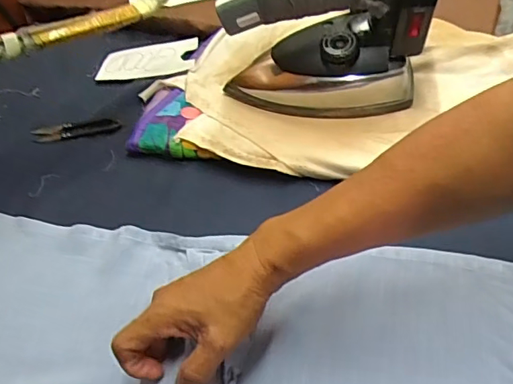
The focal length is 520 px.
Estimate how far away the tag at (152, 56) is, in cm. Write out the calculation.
Edges: (94, 77), (194, 60)
Real size ≈ 12.9 cm
Size in the image = √((194 − 94)² + (77 − 60)²) = 101 px
Distance = focal length × real size / size in the image = 520 × 12.9 / 101 = 66.4 cm
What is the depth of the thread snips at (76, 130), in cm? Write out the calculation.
Edges: (33, 137), (121, 123)
Real size ≈ 10.0 cm
Size in the image = √((121 − 33)² + (137 − 123)²) = 89 px
Distance = focal length × real size / size in the image = 520 × 10.0 / 89 = 58.4 cm
